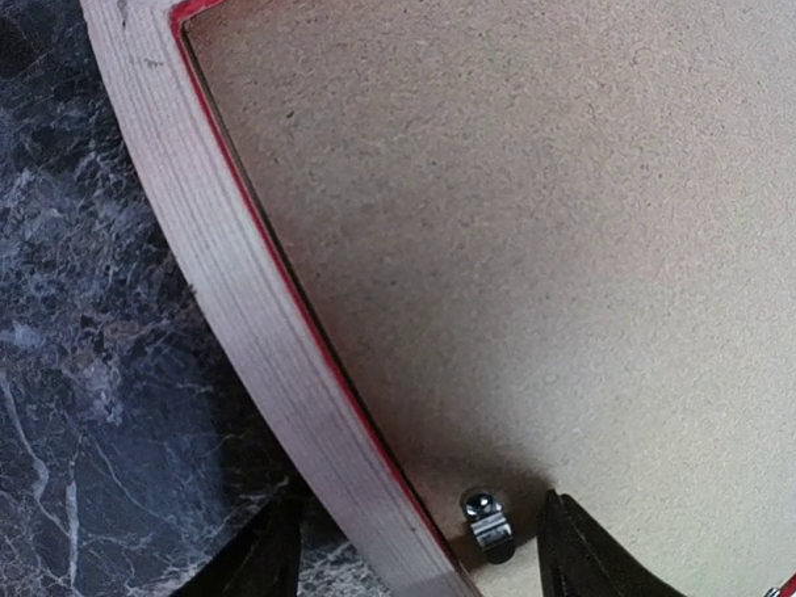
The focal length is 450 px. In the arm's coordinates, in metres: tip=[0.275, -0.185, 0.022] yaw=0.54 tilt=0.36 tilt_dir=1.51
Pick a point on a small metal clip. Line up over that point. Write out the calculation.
Small metal clip: pixel (491, 530)
Spot straight below the gripper: (419, 522)
Error right in the picture ~ 0.018 m
Error up in the picture ~ -0.009 m
Picture right, in the arm's axes = (cos(yaw), sin(yaw)) = (cos(0.54), sin(0.54)) = (0.858, 0.514)
Picture up, in the arm's axes = (-sin(yaw), cos(yaw)) = (-0.514, 0.858)
Move = error right * picture right + error up * picture up = 0.018 * (0.858, 0.514) + (-0.009) * (-0.514, 0.858) = (0.020, 0.002) m
New position = tip + move = (0.275, -0.185) + (0.020, 0.002) = (0.295, -0.183) m
Distance to move = sqrt(0.020**2 + 0.002**2) = 0.02010 m
Lined up to begin with (within 0.02 m)? 0.02010 >= 0.02, so no
